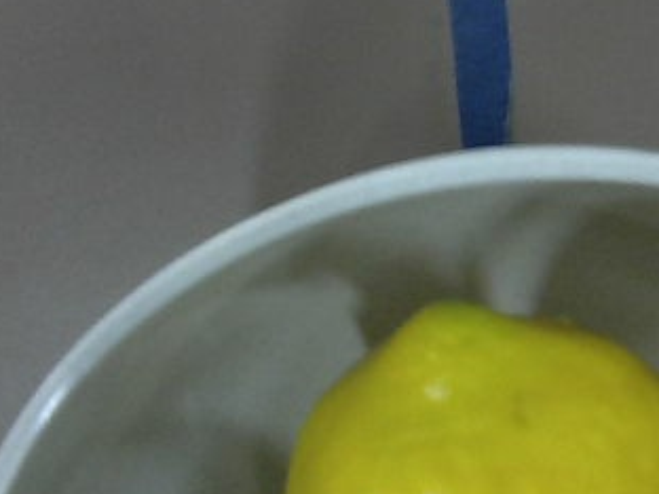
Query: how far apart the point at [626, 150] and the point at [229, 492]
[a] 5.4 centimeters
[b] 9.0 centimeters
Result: [b]
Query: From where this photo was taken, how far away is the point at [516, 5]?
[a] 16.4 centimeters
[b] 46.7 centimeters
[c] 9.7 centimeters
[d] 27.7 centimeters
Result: [a]
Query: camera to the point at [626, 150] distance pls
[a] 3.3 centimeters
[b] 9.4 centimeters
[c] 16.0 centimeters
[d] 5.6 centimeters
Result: [c]
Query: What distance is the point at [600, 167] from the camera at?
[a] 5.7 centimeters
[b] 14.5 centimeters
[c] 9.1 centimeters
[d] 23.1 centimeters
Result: [b]
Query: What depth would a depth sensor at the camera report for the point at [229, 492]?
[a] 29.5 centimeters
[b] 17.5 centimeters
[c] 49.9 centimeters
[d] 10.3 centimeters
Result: [b]
